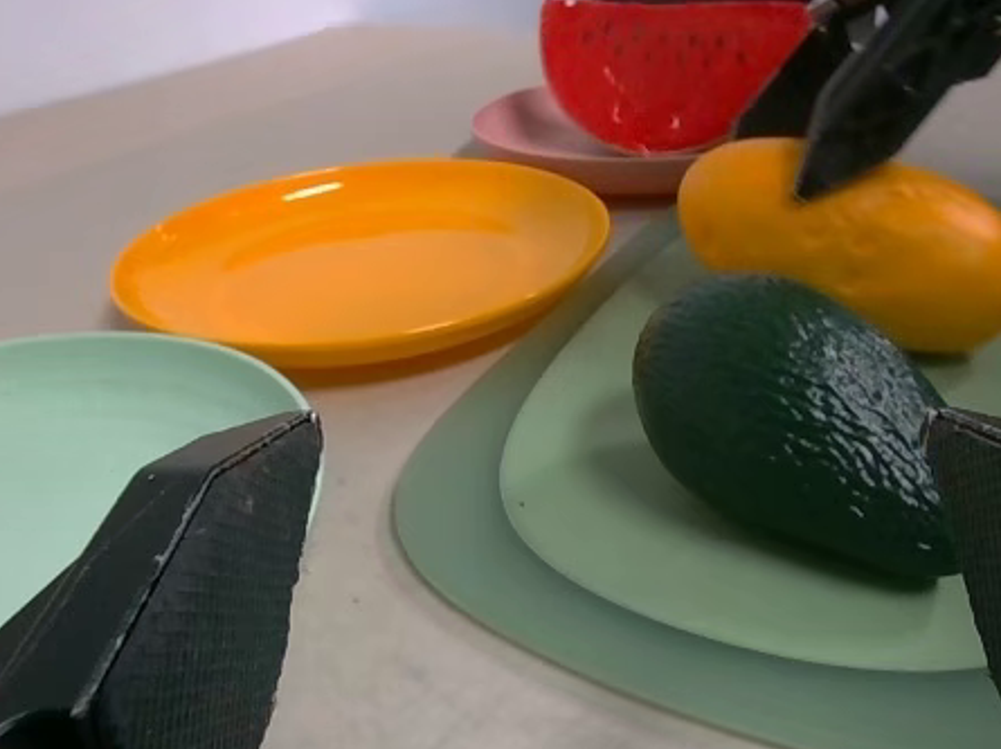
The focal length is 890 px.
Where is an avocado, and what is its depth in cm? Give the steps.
Position in the image: (779, 405)
Edges: (762, 531), (860, 321)
Apparent size = sqrt((860 - 762)^2 + (531 - 321)^2) = 232 px
Real size ≈ 5.1 cm
Distance from the camera = focal length * real size / apparent size = 890 * 5.1 / 232 = 19.6 cm
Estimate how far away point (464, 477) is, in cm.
24.0
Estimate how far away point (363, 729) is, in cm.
17.4
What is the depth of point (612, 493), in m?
0.226
